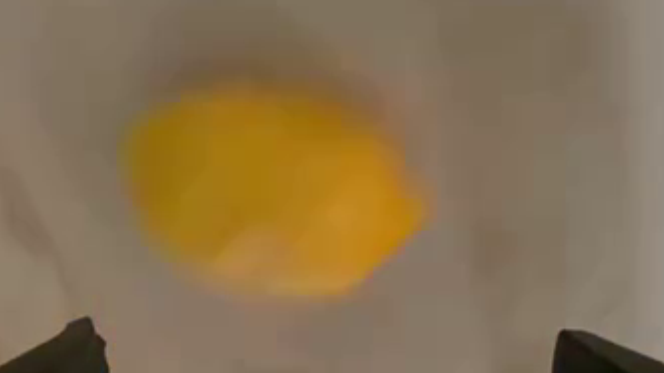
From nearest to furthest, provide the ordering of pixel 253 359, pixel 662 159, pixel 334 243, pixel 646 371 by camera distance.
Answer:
pixel 646 371
pixel 334 243
pixel 662 159
pixel 253 359

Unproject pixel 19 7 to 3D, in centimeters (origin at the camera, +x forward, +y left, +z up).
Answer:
(18.4, 9.0, 5.1)

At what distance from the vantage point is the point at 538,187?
0.624 ft

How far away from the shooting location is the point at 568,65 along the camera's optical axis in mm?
175

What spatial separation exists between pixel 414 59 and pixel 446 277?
70 millimetres

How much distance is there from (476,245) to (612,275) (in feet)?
0.14

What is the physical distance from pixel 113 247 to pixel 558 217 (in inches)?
5.60

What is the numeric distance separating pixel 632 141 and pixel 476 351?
0.08 m

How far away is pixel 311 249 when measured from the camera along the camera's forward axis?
0.520ft

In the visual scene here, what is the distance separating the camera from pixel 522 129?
183 millimetres

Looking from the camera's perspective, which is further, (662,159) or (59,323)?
(59,323)

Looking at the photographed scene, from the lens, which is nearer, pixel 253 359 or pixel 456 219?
pixel 456 219

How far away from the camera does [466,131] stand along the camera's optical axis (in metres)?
0.18

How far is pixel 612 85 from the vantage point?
176 millimetres

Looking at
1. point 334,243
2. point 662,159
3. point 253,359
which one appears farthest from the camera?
point 253,359

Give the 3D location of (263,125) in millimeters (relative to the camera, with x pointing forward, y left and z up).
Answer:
(157, 17, 14)

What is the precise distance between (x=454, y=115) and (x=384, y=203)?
40 millimetres

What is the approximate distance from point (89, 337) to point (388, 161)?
9.3 centimetres

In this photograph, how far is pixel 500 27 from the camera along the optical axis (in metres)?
0.17

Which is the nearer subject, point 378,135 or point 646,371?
point 646,371

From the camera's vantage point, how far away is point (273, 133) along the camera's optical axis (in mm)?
157

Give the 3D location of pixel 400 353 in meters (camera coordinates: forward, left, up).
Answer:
(0.221, -0.023, -0.058)

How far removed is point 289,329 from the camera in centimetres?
22.2
